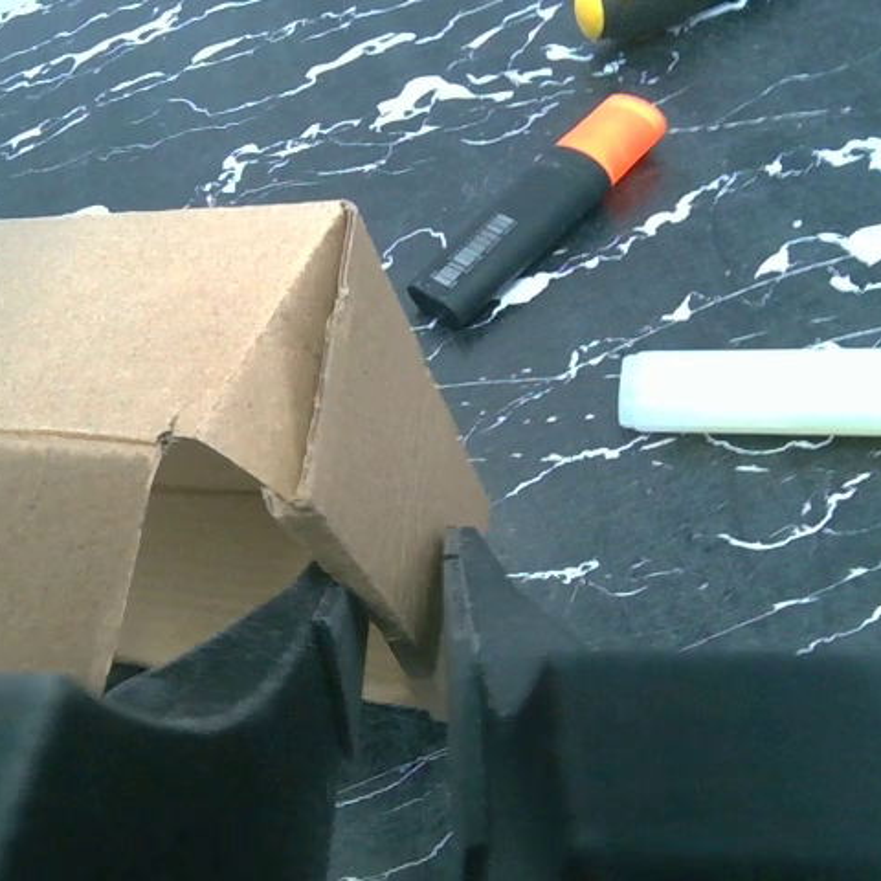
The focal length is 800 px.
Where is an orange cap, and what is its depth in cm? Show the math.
Location: (615, 134)
Edges: (593, 112), (640, 159)
Size in pixels = √((640 − 593)² + (159 − 112)²) = 66 px
Actual size ≈ 2.3 cm
Depth = focal length × actual size ÷ size in pixels = 800 × 2.3 ÷ 66 = 27.9 cm
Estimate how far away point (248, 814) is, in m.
0.057
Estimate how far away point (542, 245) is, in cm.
25.5
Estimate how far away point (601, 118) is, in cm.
27.0
